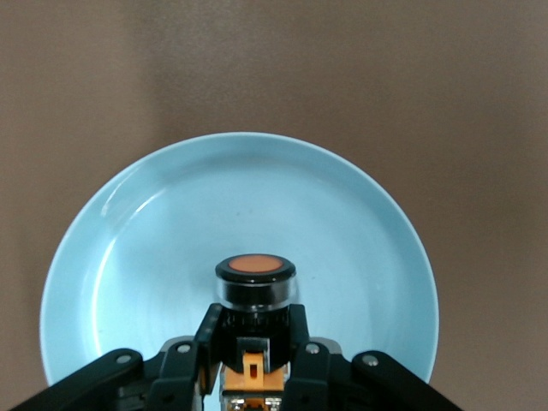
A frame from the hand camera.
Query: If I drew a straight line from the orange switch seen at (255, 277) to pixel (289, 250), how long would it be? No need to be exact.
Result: About 0.04 metres
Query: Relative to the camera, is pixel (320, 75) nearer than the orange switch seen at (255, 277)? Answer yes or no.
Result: No
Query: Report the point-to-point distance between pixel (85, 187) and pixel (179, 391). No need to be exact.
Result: About 0.12 metres
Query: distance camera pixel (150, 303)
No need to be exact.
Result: About 0.17 metres
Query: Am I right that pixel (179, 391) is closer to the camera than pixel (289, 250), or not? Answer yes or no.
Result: Yes
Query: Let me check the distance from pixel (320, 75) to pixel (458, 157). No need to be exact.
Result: About 0.09 metres
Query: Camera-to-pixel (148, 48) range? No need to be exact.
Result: About 0.16 metres
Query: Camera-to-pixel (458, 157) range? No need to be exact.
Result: About 0.18 metres
